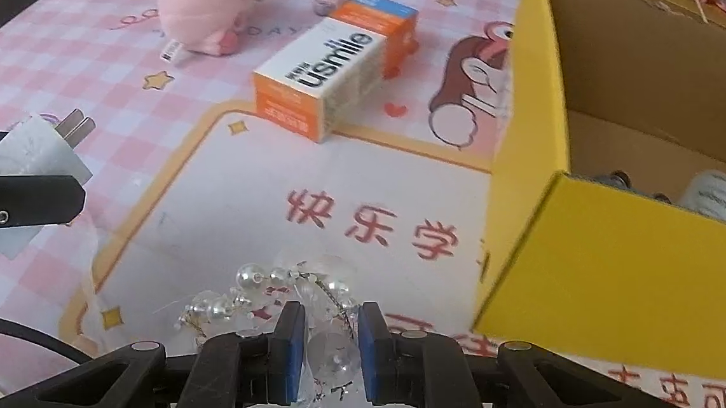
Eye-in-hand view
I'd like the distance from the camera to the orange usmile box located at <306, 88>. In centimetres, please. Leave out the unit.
29.3
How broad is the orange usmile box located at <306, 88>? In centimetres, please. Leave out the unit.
6.4
